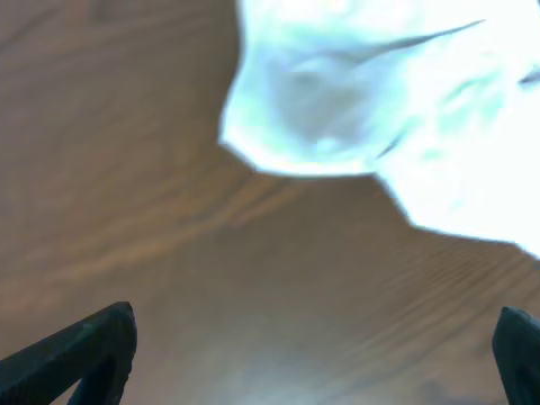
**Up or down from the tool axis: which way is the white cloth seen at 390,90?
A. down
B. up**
B.

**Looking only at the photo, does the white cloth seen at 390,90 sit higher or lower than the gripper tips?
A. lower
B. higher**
B.

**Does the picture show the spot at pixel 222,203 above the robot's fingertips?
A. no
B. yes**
B.

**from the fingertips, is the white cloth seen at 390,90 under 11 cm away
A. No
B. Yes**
A.

